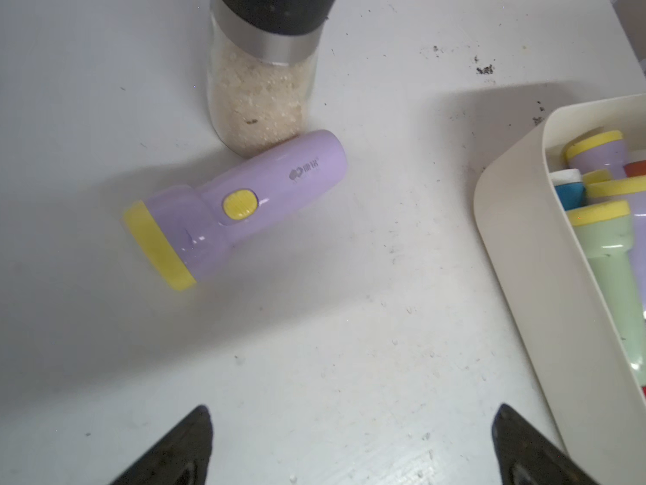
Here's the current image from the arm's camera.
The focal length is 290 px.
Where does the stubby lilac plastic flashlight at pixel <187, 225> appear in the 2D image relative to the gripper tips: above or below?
Above.
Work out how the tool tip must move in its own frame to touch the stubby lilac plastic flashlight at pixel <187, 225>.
Left: 7.6 cm, up: 3.8 cm and forward: 6.4 cm.
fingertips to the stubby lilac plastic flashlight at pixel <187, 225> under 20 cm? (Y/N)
Y.
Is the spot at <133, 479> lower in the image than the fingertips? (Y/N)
Y.
